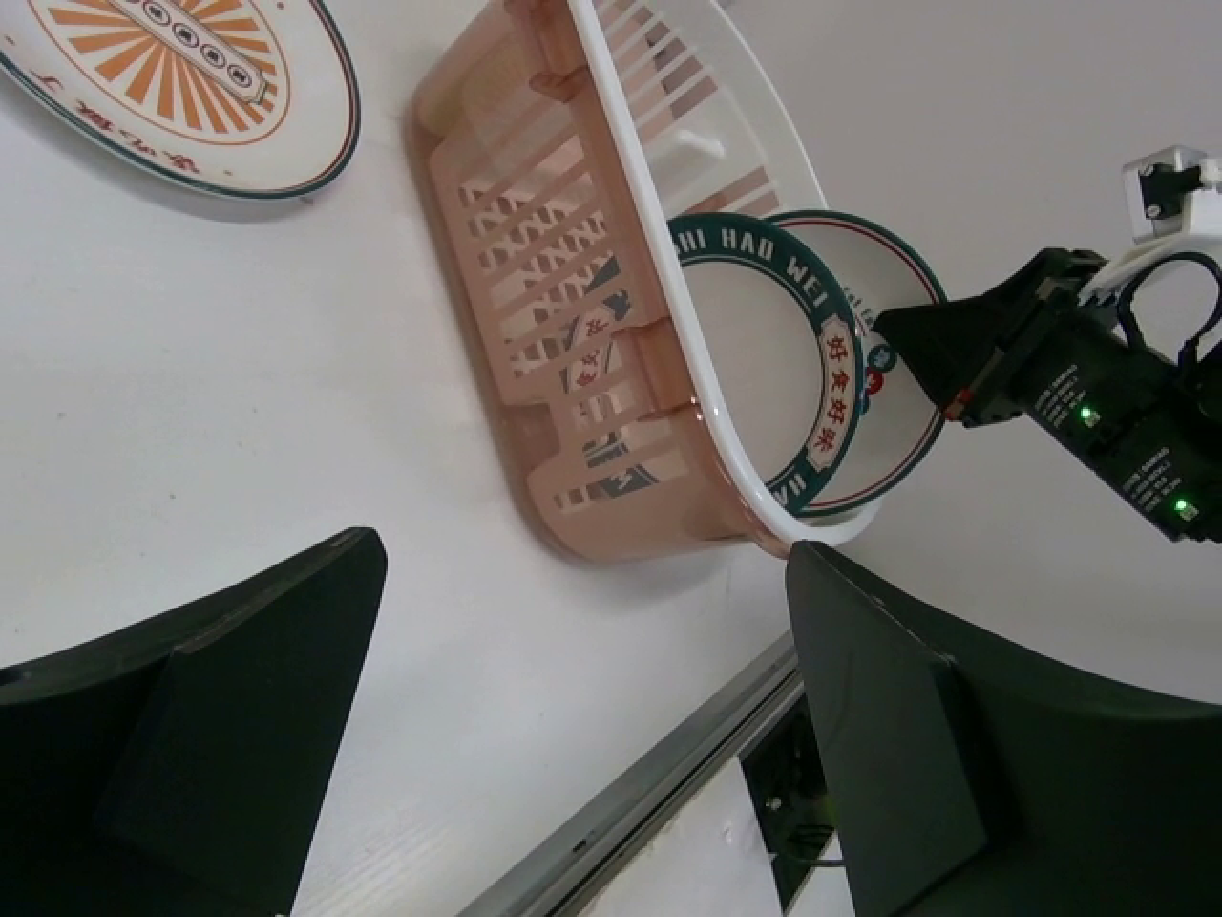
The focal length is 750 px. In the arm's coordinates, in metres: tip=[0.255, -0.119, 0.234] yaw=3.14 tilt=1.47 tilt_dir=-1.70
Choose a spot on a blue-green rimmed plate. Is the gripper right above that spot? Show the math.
Blue-green rimmed plate: pixel (226, 96)
Going straight down, the gripper lands at: (132, 702)
Gap right in the picture ≈ -0.050 m (measured parallel to the ground, though from here the point appears right of the landing spot)
Gap up in the picture ≈ 0.291 m
Picture right, in the arm's axes = (cos(yaw), sin(yaw)) = (cos(3.14), sin(3.14)) = (-1.000, 0.002)
Picture up, in the arm's axes = (-sin(yaw), cos(yaw)) = (-0.002, -1.000)
Move = gap right · picture right + gap up · picture up = -0.050 · (-1.000, 0.002) + 0.291 · (-0.002, -1.000) = (0.049, -0.291) m
New position = tip + move = (0.255, -0.119) + (0.049, -0.291) = (0.304, -0.410) m
Length of the move = √(0.049² + (-0.291)²) = 0.295 m
Lined up (within 0.02 m)? 0.295 ≥ 0.02, so no
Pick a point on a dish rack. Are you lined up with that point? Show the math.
Dish rack: pixel (579, 123)
Going straight down, the gripper lands at: (132, 702)
Gap right in the picture ≈ 0.073 m
Gap up in the picture ≈ 0.282 m
Picture right, in the arm's axes = (cos(yaw), sin(yaw)) = (cos(3.14), sin(3.14)) = (-1.000, 0.002)
Picture up, in the arm's axes = (-sin(yaw), cos(yaw)) = (-0.002, -1.000)
Move = gap right · picture right + gap up · picture up = 0.073 · (-1.000, 0.002) + 0.282 · (-0.002, -1.000) = (-0.074, -0.282) m
New position = tip + move = (0.255, -0.119) + (-0.074, -0.282) = (0.181, -0.401) m
Length of the move = √((-0.074)² + (-0.282)²) = 0.292 m
Lined up (within 0.02 m)? 0.292 ≥ 0.02, so no
